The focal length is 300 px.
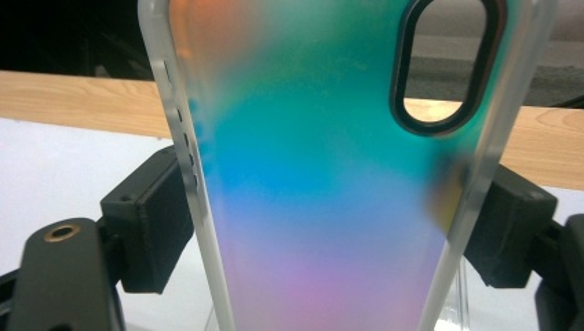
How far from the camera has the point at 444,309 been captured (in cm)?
17.4

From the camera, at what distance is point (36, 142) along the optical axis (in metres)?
0.33

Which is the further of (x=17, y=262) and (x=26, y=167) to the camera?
(x=26, y=167)

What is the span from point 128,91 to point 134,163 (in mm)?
157

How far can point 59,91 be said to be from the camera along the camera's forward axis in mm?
417

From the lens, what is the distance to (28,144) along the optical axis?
0.33 m

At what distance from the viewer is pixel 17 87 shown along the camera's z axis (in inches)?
17.44

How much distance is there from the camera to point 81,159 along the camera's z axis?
0.30 metres

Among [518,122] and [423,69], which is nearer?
[518,122]

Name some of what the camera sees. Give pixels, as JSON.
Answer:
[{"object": "iridescent teal-to-pink phone case", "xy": [331, 171]}]

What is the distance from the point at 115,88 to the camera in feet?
1.31

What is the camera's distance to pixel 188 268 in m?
0.21

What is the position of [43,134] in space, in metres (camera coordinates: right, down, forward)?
(-0.277, -0.034, 0.332)

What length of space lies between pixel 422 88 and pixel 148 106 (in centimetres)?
121.1

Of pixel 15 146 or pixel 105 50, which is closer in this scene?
pixel 15 146

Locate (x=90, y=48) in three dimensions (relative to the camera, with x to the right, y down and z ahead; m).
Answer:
(-0.888, -0.513, 1.311)

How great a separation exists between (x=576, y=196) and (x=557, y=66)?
4.806 ft

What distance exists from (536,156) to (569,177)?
0.03 metres
